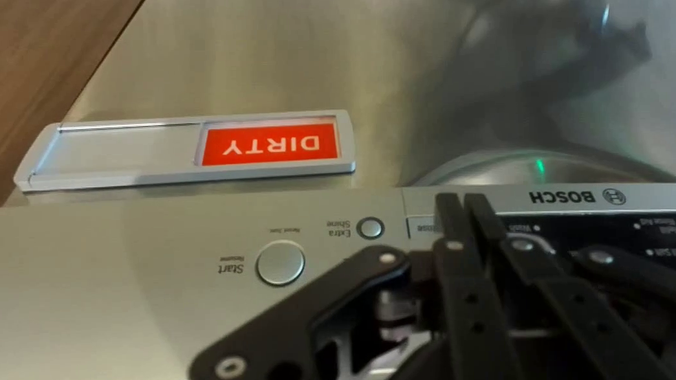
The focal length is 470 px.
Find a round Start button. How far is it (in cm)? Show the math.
Pixel: (280, 262)
Edge pixels: (256, 263), (305, 263)
Size in pixels = 305 − 256 = 49 px
Real size ≈ 2.1 cm
Depth = focal length × real size ÷ size in pixels = 470 × 2.1 ÷ 49 = 20.1 cm
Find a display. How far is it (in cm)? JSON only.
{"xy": [642, 235], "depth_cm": 23.1}
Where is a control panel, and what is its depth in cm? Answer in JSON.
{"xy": [85, 296], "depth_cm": 19.7}
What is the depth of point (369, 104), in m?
0.316
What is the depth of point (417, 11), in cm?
43.9
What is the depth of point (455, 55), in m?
0.380
